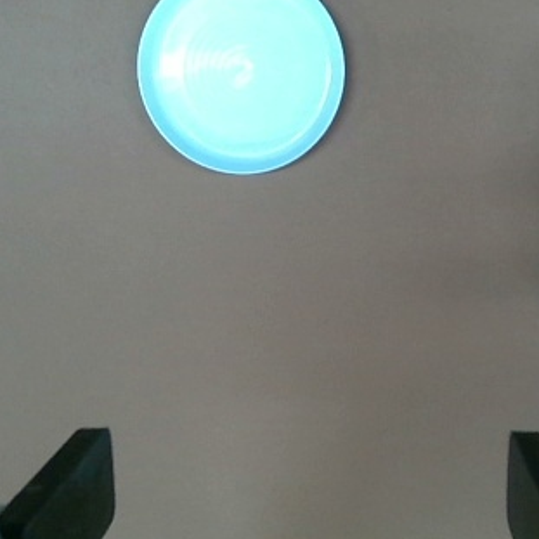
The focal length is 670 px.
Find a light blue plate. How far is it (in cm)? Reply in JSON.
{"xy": [240, 47], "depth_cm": 60.6}
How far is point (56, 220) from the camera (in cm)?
63.7
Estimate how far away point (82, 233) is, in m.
0.64
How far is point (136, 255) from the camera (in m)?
0.64
